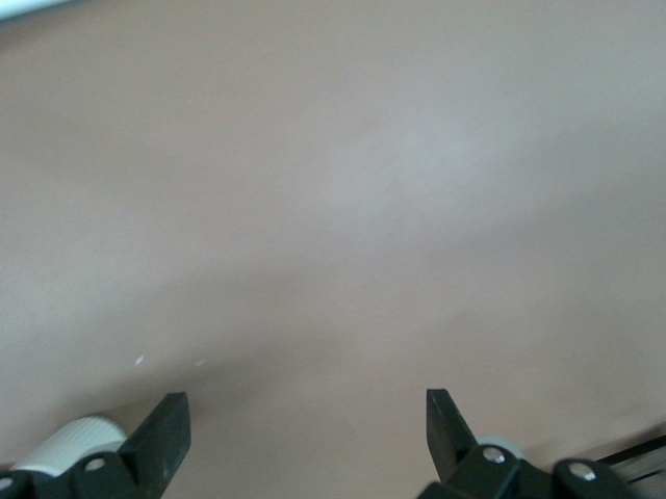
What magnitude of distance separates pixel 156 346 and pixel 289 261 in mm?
169

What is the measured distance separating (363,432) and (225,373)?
0.553 ft

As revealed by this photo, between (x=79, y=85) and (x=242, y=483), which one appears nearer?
(x=79, y=85)

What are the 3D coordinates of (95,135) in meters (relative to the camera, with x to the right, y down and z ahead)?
(-0.249, -0.120, 0.413)

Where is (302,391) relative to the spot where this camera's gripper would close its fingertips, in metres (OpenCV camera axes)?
(-0.026, 0.095, 0.281)

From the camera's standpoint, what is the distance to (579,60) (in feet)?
1.46

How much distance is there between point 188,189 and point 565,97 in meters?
0.43

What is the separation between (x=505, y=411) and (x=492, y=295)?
136 millimetres

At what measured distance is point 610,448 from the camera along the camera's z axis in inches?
18.69

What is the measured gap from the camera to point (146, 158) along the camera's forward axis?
41.8 cm

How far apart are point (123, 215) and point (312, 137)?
215 mm

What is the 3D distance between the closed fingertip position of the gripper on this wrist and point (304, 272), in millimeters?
276

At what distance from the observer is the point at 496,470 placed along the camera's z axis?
98mm

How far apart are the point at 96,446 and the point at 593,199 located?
0.59 meters

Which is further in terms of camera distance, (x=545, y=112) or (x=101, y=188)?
(x=545, y=112)

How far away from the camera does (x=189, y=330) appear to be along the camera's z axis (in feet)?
1.42

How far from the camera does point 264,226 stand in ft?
1.41

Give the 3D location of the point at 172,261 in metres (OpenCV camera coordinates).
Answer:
(-0.173, 0.011, 0.426)

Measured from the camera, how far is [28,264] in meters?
0.41

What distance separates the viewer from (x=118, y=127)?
41.4 cm

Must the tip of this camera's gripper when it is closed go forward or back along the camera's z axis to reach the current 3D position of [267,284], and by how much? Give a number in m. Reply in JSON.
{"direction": "forward", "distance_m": 0.271}

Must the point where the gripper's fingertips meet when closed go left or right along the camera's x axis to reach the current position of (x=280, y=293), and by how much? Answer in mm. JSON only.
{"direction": "left", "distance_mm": 49}

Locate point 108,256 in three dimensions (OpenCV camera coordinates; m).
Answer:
(-0.239, 0.005, 0.421)

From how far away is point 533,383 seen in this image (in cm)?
46.3
